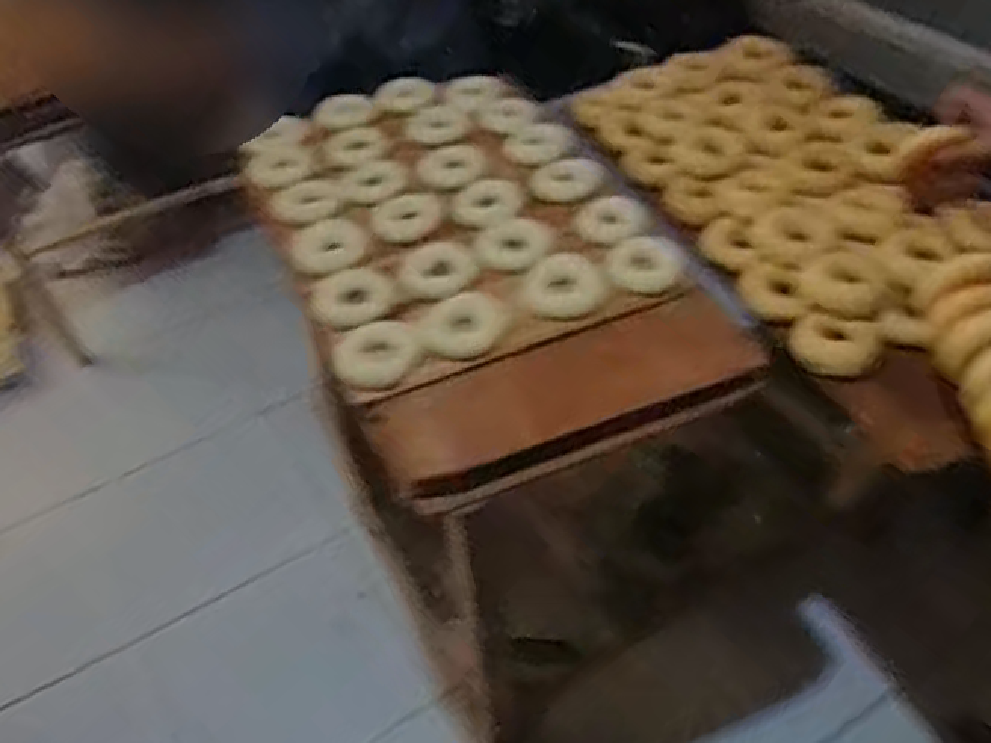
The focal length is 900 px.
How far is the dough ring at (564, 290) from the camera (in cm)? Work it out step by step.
Opposite edges: (520, 288), (607, 288)
Physical size ≈ 9.6 cm
Size in the image = 607 − 520 = 87 px
Depth = focal length × physical size ÷ size in the image = 900 × 9.6 ÷ 87 = 99.3 cm
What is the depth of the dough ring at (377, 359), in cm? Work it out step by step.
Opposite edges: (331, 355), (422, 355)
Physical size ≈ 9.6 cm
Size in the image = 422 − 331 = 91 px
Depth = focal length × physical size ÷ size in the image = 900 × 9.6 ÷ 91 = 94.9 cm
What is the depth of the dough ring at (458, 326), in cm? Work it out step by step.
Opposite edges: (418, 326), (508, 326)
Physical size ≈ 9.6 cm
Size in the image = 508 − 418 = 90 px
Depth = focal length × physical size ÷ size in the image = 900 × 9.6 ÷ 90 = 96.0 cm
